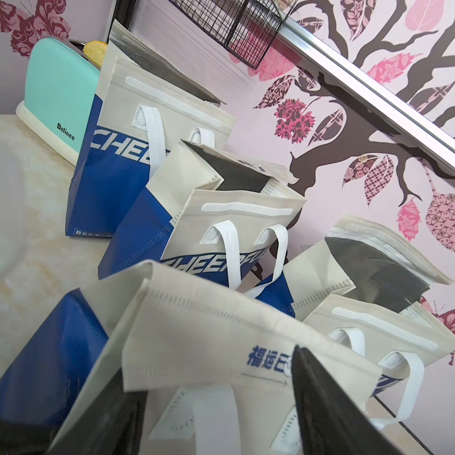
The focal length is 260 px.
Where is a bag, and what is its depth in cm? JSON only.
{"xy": [214, 206], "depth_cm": 26.3}
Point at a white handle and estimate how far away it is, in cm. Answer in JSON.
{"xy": [280, 231], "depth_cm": 31.9}
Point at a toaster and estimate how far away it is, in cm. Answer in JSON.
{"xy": [63, 74], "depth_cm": 46.9}
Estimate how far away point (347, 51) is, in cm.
45.9
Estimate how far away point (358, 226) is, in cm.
30.0
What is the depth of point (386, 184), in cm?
48.7
